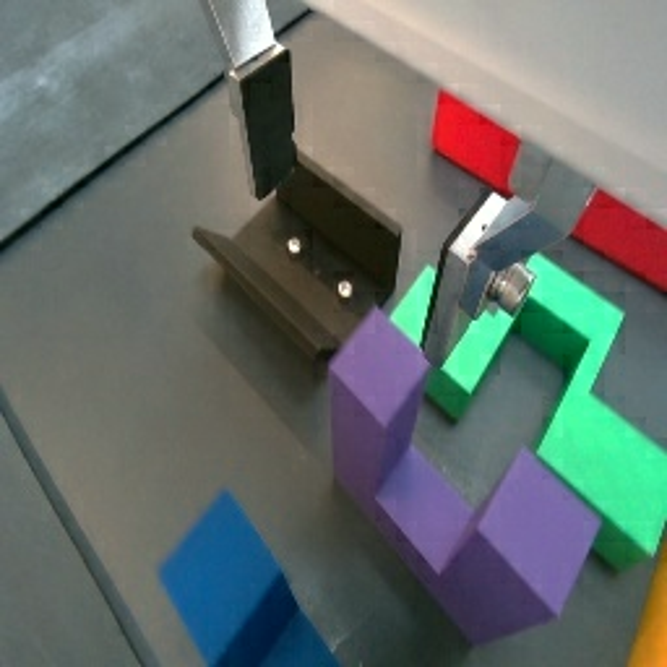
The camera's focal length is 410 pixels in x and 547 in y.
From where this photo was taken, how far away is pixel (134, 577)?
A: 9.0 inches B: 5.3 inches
A

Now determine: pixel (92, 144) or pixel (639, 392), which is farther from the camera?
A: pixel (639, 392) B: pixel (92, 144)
B

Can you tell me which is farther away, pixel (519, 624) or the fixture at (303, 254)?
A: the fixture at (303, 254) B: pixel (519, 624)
A

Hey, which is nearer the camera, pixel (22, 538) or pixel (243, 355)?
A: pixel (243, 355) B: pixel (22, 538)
B

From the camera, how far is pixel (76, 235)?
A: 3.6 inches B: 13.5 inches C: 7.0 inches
B

